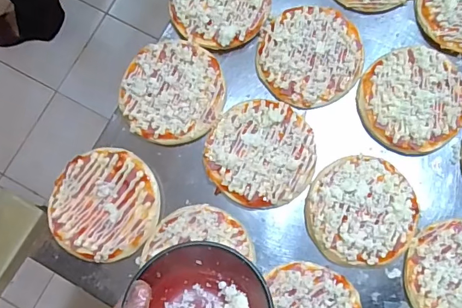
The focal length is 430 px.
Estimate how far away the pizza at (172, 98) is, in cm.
61.1
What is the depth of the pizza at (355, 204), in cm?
57.7
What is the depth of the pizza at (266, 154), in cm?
58.9
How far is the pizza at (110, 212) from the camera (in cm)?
58.6
